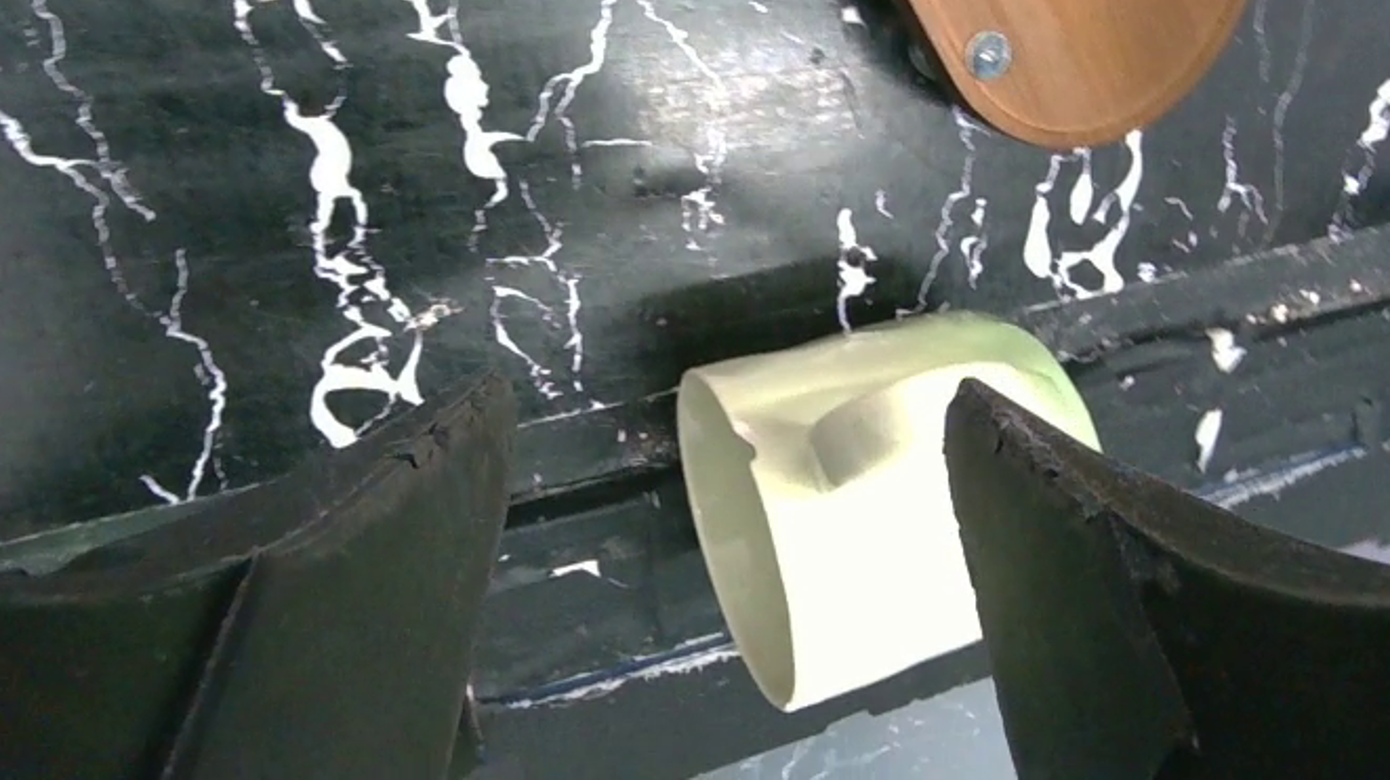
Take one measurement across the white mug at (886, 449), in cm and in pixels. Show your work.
Real span ≈ 7.9 cm
Edges: (853, 332), (945, 653)
Apparent span = √((945 - 853)² + (653 - 332)²) = 334 px
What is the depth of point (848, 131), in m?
0.24
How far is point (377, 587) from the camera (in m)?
0.09
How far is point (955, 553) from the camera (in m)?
0.20
